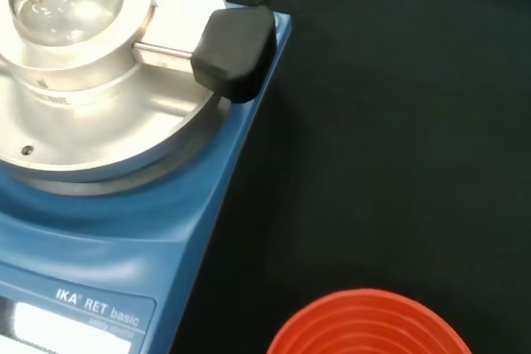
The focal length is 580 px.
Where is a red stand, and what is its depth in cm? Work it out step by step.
Location: (372, 345)
Opposite edges: (271, 343), (465, 343)
Size in the image = 465 - 271 = 194 px
Physical size ~ 8.5 cm
Distance = focal length * physical size / size in the image = 580 * 8.5 / 194 = 25.4 cm
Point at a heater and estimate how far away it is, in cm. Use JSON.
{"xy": [79, 226], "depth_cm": 29.3}
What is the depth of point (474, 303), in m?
0.308
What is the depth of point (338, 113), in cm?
37.9
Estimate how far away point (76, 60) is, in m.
0.263
